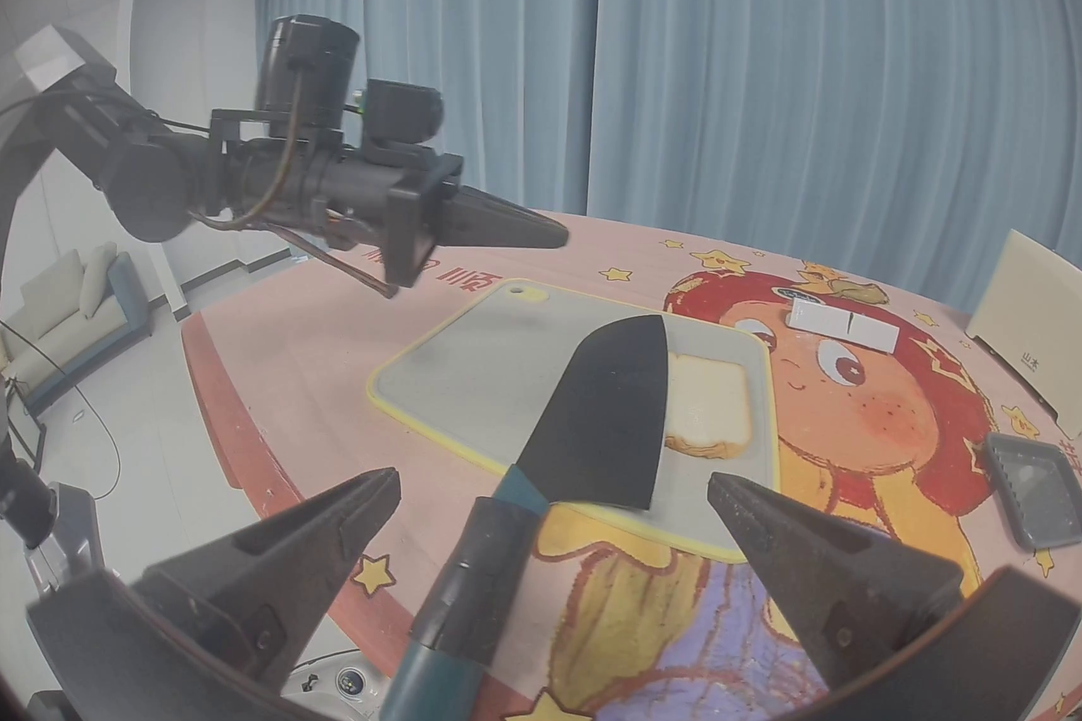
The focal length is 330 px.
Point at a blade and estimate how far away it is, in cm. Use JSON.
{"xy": [592, 447], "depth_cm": 15.9}
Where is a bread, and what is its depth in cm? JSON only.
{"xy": [706, 390], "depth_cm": 19.0}
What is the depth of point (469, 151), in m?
1.219
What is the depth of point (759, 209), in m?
0.852
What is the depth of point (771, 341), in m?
0.258
